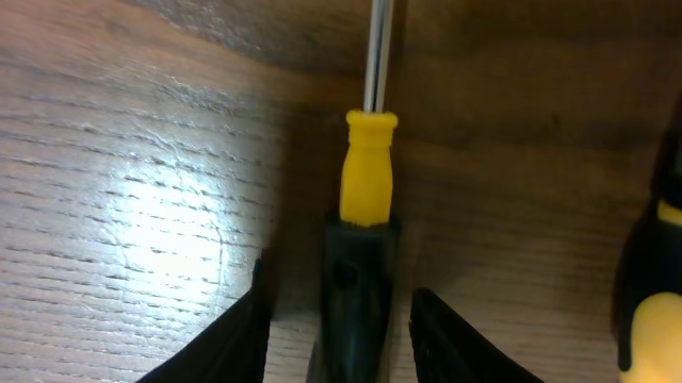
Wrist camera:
Query: Q: fingertip offset to the black-and-yellow-handled screwdriver seen at column 367, row 202 in gripper frame? Answer in centimetres. Positive means right and down and forward.
Result: [0.7, -3.8, -0.5]
